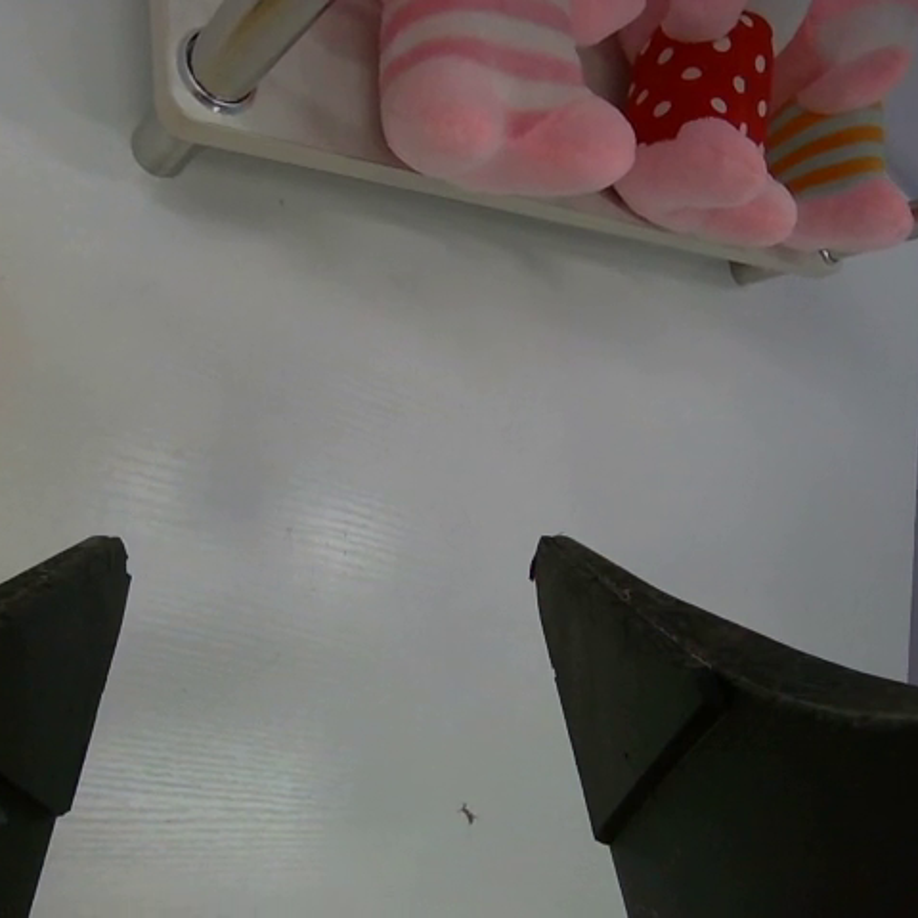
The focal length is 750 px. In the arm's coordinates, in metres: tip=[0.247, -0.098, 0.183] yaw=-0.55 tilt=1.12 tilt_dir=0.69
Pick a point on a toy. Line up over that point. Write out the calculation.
Toy: at (488, 104)
Where the gripper would land: (97, 560)
Gap right in the image ≈ 0.092 m
Gap up in the image ≈ 0.155 m
Image right, in the arm's axes = (cos(yaw), sin(yaw)) = (cos(-0.55), sin(-0.55)) = (0.853, -0.523)
Image up, in the arm's axes = (-sin(yaw), cos(yaw)) = (0.523, 0.853)
Move = gap right · image right + gap up · image up = 0.092 · (0.853, -0.523) + 0.155 · (0.523, 0.853) = (0.160, 0.084) m
New position = tip + move = (0.247, -0.098) + (0.160, 0.084) = (0.407, -0.014) m
Distance to move = √(0.160² + 0.084²) = 0.181 m
Lined up to begin with (within 0.02 m)? 0.181 ≥ 0.02, so no
